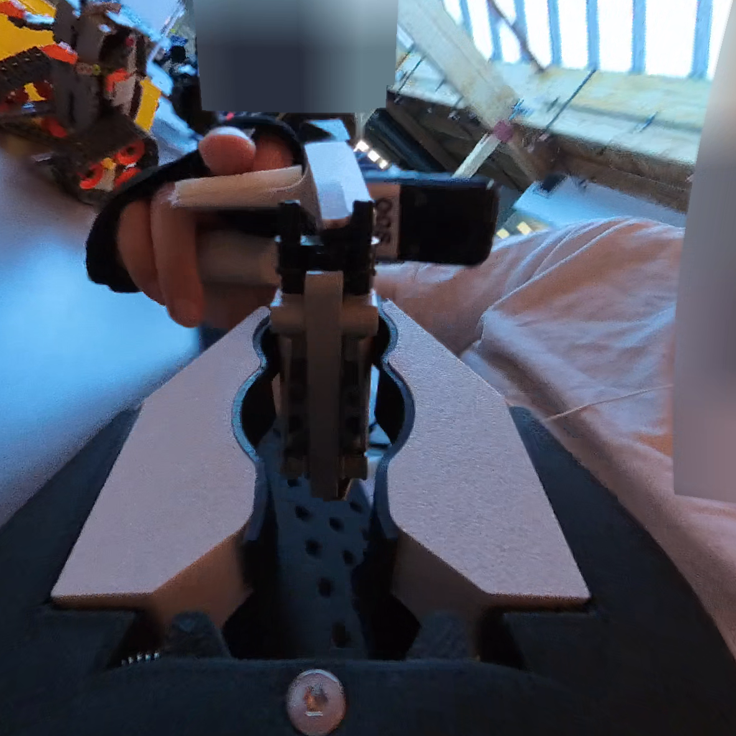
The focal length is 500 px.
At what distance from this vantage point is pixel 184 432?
0.286 feet

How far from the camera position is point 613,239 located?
1.394ft

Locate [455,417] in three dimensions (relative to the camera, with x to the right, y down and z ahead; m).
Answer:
(0.016, 0.009, 0.093)

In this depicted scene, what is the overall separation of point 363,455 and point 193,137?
1.22 m

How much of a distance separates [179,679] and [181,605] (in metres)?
0.01

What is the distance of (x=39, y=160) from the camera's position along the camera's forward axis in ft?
1.38

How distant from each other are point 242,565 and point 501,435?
0.158 feet

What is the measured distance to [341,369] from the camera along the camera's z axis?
117 millimetres

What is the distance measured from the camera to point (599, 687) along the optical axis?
2.28 inches

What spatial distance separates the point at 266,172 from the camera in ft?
0.47

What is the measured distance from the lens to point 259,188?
141 millimetres

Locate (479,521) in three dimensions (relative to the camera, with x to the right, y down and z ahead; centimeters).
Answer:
(1.6, 2.2, 7.5)

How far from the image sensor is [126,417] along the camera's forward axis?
9.0 centimetres

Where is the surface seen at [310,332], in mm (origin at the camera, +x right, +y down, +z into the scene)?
(-13, -8, 111)

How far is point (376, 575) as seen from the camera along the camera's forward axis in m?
0.26
